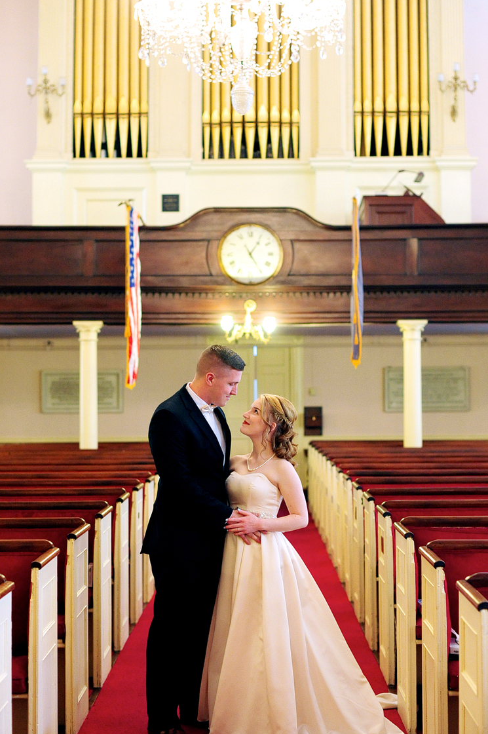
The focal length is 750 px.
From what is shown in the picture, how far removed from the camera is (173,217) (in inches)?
411

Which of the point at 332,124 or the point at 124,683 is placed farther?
the point at 332,124

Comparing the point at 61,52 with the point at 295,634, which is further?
the point at 61,52

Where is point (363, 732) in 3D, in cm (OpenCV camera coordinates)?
(46, 141, 290)

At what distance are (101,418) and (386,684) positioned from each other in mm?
7873

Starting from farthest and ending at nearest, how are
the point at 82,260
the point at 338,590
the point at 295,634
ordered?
the point at 82,260
the point at 338,590
the point at 295,634

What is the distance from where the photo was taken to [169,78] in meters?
10.3

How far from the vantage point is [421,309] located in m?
8.54

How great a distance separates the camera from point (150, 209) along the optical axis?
10.5m

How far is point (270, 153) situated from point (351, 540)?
6907 mm

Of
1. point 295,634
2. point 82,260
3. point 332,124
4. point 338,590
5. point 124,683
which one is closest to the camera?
point 295,634

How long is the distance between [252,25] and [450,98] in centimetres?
478

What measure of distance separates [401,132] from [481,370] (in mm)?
3561

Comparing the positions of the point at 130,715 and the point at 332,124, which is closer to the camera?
the point at 130,715

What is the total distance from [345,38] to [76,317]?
544 centimetres

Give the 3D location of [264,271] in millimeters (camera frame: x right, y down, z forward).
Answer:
(238, -1082, 8532)

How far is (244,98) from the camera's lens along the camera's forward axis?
617cm

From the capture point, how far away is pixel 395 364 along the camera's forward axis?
1092cm

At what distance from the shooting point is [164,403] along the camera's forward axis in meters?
2.98

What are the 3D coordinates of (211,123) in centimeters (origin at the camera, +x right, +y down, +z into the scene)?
(-44, -336, 1038)

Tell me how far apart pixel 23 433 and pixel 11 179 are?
147 inches

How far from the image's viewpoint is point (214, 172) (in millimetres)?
10489

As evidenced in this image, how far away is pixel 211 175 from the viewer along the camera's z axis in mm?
10512
